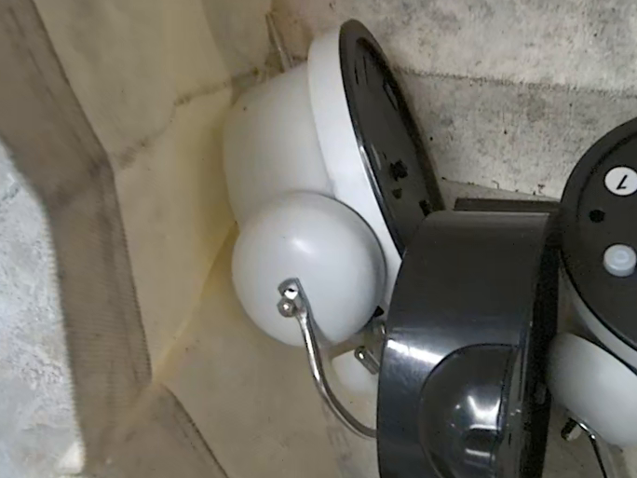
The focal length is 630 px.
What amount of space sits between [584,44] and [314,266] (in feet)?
0.480

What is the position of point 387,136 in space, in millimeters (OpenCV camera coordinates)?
(26, -34, 226)

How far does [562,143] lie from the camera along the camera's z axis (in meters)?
0.259

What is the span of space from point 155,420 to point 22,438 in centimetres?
17.7

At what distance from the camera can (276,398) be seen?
8.32 inches

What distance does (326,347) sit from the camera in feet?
0.689

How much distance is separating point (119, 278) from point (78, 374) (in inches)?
0.94

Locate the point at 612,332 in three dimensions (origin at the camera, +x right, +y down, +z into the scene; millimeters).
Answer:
(88, 26, 173)

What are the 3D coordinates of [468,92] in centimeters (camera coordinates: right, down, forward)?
(6.9, -6.0, 27.6)

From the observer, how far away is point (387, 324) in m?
0.165

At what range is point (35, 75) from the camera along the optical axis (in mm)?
135

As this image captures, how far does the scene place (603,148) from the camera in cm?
20.4

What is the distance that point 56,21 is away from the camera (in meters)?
0.144

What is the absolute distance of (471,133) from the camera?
280 millimetres

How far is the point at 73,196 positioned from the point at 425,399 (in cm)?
9.1

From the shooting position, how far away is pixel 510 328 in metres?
0.152
